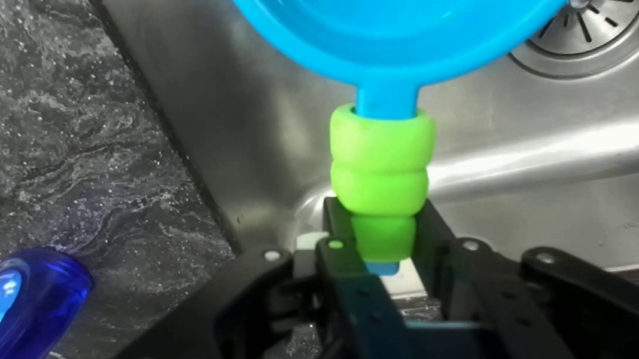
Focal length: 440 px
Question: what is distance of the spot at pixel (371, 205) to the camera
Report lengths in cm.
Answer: 15.3 cm

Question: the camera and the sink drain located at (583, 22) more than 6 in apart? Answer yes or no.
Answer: yes

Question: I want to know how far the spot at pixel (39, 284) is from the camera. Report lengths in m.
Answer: 0.297 m

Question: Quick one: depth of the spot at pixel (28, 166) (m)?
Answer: 0.285 m

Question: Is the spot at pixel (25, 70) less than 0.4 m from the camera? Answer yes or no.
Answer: yes

